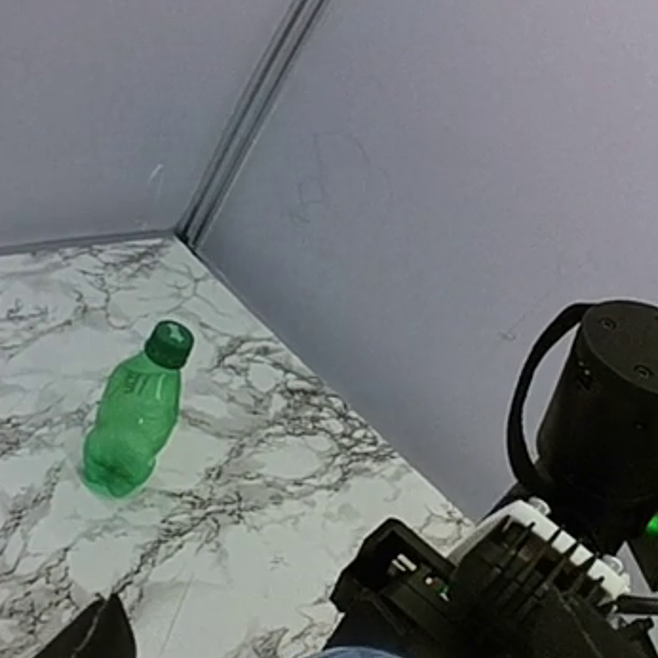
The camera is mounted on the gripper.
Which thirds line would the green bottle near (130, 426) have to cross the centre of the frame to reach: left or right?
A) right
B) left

A

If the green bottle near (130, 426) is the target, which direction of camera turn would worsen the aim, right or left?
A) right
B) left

A

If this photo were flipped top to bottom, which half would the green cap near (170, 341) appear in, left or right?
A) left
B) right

A

